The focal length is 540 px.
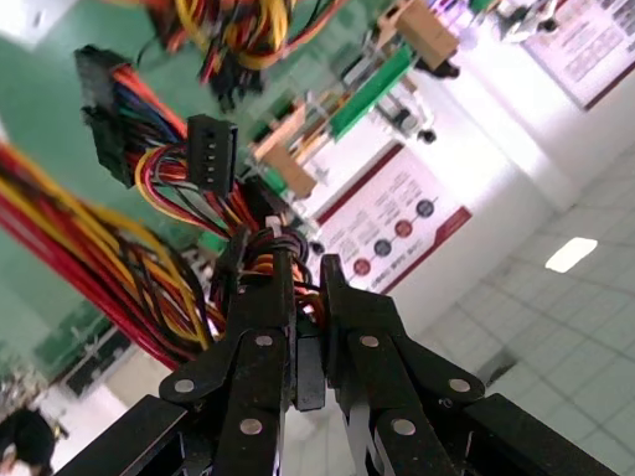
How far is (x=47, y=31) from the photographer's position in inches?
10.86

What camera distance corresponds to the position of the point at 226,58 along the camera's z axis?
0.26m

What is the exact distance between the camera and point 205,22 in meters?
0.25

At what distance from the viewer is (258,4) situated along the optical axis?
252mm

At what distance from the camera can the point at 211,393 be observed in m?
0.10
